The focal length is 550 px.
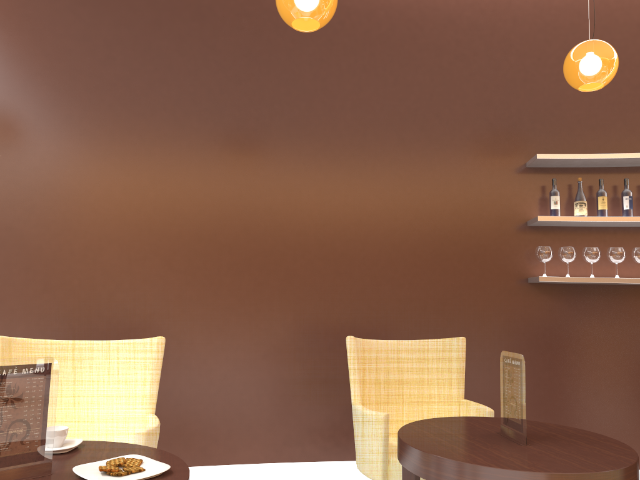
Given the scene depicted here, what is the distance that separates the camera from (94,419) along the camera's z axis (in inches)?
101

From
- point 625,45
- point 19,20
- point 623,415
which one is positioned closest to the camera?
point 19,20

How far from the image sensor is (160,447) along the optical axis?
359 centimetres

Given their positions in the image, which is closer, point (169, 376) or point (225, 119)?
point (169, 376)

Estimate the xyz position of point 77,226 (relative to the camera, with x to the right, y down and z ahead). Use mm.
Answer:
(-1565, -87, 3571)

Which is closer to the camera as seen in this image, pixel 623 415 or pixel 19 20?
pixel 19 20

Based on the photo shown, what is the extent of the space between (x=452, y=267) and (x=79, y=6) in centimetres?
315

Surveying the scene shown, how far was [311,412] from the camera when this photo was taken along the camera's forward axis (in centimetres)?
385

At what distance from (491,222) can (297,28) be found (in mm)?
2167

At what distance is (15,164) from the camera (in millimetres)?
3488

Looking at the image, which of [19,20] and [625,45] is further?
[625,45]

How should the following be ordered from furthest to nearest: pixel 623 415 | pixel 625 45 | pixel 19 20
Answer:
pixel 625 45 > pixel 623 415 > pixel 19 20

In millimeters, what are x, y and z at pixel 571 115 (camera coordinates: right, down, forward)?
(1896, -940, 4178)

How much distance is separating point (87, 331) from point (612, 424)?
3.63 meters

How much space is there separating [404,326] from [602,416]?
1.51 metres

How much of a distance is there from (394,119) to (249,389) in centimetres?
223

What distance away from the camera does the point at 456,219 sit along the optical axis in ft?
13.5

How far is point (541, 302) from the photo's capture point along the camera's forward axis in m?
4.04

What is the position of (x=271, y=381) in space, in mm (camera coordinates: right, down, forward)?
(-334, 975, 3818)

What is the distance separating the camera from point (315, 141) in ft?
13.3

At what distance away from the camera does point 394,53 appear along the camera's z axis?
13.9 feet

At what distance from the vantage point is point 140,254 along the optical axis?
368 cm

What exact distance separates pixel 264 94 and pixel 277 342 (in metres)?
1.78
